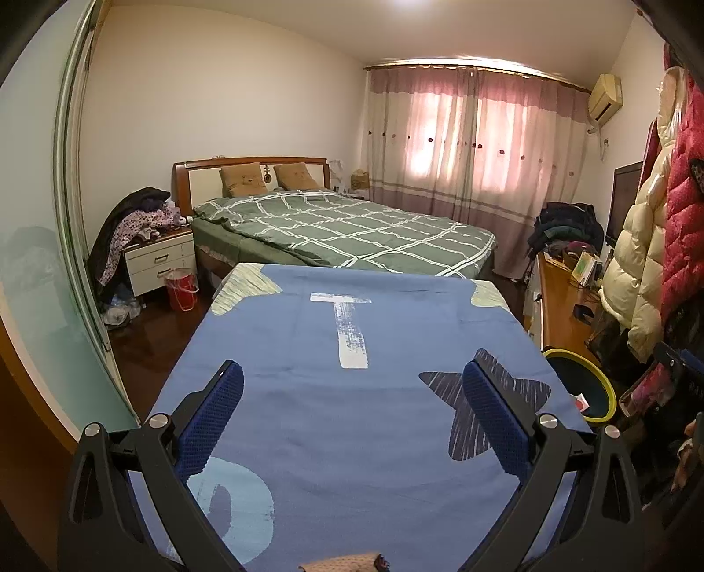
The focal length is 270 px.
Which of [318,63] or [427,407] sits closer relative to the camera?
[427,407]

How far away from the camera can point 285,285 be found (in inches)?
21.62

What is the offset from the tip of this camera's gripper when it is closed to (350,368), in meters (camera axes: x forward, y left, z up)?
(0.236, -0.002, -0.073)

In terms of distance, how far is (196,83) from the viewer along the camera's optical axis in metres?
1.569

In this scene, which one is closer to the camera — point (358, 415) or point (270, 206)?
point (358, 415)

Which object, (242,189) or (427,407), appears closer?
(427,407)

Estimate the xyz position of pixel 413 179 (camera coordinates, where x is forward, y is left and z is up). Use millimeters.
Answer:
(3219, -824, 1428)

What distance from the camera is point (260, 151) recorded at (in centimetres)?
241.1

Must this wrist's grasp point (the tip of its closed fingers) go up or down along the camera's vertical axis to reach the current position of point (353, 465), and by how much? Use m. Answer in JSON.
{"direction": "down", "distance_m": 0.142}

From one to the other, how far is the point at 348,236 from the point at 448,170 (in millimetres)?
2117

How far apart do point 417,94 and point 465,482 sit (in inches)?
149.98

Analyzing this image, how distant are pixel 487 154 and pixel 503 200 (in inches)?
22.97

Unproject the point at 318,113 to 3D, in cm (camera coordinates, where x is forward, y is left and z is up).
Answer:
(277.6, 37.8, 216.0)

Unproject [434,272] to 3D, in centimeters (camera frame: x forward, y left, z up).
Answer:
(118.0, -38.4, 8.2)

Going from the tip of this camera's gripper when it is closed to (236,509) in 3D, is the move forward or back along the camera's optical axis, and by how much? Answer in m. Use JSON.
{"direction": "forward", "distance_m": 0.039}

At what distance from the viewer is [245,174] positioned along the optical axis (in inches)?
86.65

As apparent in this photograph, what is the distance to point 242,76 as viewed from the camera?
6.121 feet

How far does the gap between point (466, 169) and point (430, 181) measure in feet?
1.631

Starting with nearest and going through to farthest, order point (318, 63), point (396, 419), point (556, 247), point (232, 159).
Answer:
point (396, 419) < point (556, 247) < point (232, 159) < point (318, 63)

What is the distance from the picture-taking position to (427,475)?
22.2 centimetres

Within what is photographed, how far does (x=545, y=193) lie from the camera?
2294 millimetres

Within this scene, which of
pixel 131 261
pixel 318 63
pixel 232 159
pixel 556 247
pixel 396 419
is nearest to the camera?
pixel 396 419

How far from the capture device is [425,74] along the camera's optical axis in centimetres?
257.0

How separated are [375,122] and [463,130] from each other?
49.68 inches

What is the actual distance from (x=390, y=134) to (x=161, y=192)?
9.428 ft

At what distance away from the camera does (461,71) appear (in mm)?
2293

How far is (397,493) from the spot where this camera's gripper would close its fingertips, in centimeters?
18.3
